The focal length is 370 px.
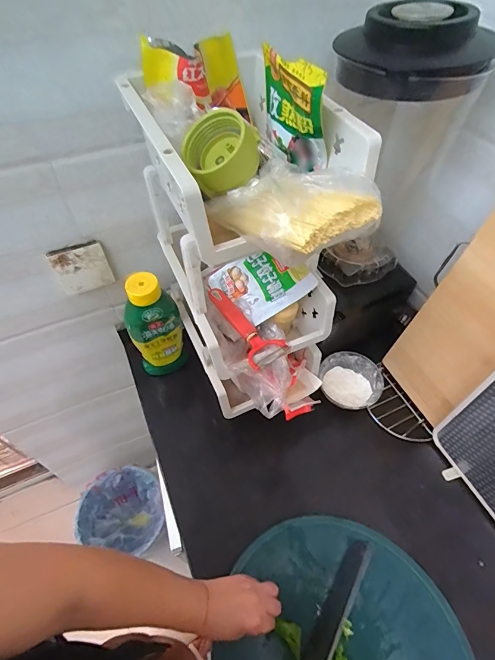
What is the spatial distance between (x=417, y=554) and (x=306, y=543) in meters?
0.184

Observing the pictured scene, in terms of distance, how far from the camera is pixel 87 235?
1.908ft

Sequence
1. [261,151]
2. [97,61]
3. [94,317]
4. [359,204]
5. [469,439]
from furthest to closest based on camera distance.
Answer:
[94,317], [469,439], [97,61], [261,151], [359,204]

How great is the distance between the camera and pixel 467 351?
594 millimetres

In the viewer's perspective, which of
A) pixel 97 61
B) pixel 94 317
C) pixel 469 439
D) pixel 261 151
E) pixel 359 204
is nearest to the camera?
pixel 359 204

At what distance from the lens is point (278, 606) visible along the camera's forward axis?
1.566ft

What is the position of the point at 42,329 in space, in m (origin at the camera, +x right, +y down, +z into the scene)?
(-0.384, -0.002, 0.685)

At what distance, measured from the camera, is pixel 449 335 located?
2.022 feet

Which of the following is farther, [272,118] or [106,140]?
[106,140]

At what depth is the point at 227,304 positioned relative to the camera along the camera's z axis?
1.932 ft

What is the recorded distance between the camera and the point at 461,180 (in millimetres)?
590

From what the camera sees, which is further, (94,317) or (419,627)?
(94,317)

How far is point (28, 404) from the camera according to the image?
831 mm

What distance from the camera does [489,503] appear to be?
599 millimetres

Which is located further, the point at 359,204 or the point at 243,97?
the point at 243,97

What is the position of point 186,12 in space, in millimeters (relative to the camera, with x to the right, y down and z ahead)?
(-73, -379, 436)

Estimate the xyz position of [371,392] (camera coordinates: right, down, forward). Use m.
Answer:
(0.241, 0.122, 0.710)

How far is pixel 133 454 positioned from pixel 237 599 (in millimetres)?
873

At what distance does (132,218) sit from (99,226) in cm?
5.4

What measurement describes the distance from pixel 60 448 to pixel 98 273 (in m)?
0.619

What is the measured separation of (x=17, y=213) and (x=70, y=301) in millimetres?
186

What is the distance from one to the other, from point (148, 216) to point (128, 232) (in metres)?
0.042

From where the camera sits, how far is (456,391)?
62.6 centimetres
